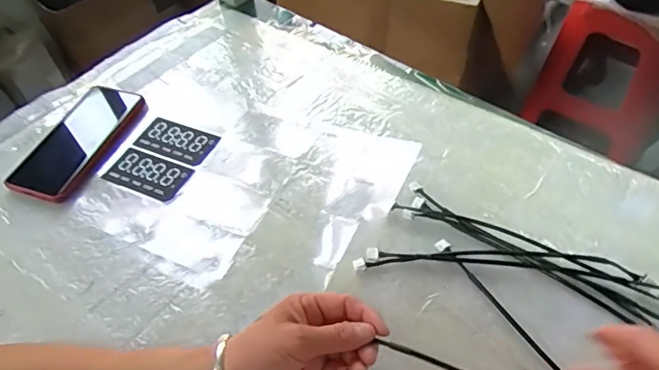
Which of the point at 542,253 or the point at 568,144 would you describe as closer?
the point at 542,253

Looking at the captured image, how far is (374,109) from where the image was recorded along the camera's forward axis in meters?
0.584

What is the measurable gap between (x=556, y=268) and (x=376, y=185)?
0.177 meters

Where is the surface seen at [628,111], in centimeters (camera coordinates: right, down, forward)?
(89.1, -21.8, 149.0)

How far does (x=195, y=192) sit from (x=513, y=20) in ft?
4.118

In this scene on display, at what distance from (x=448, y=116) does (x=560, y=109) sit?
4.056 ft

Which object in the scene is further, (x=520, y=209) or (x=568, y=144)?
(x=568, y=144)

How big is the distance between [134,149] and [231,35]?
22.8 centimetres

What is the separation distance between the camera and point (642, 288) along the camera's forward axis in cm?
41.7

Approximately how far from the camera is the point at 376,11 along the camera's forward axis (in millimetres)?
1348

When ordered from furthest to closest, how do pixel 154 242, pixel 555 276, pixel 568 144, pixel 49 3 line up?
pixel 49 3, pixel 568 144, pixel 154 242, pixel 555 276

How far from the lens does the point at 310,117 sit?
0.571 m

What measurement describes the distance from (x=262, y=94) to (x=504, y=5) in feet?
3.339

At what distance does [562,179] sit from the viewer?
0.502 meters

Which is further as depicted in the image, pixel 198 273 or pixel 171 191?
pixel 171 191

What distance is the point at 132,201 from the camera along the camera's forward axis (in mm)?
510

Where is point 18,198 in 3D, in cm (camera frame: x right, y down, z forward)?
(-32.3, 1.4, 52.0)

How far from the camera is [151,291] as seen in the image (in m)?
0.449

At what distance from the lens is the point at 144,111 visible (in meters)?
0.603

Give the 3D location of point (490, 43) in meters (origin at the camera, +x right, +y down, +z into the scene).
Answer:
(0.425, -0.374, 1.323)

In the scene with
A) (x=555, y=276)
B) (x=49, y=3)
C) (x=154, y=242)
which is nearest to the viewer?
(x=555, y=276)

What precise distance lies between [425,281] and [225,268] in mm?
181

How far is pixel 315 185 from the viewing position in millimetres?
510
